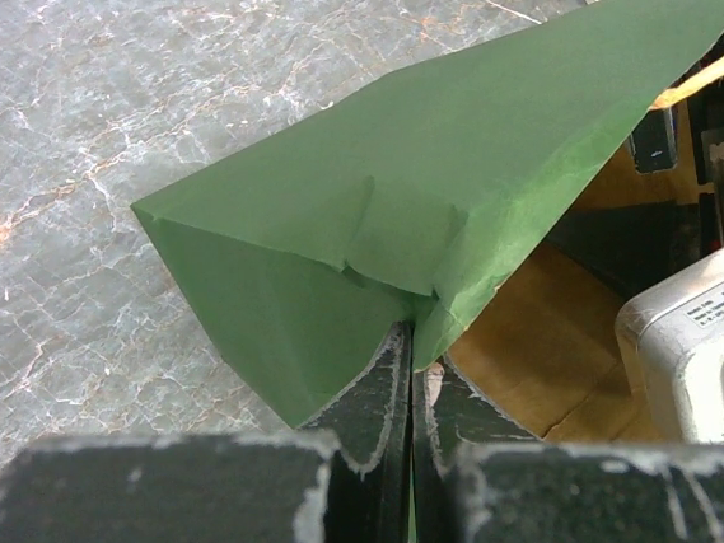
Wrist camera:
further back: the grey table at (24, 148) or the spot at pixel (683, 392): The grey table at (24, 148).
deeper of the spot at pixel (601, 377) and the paper bag at (419, 186): The spot at pixel (601, 377).
the spot at pixel (186, 349) camera depth: 36cm.
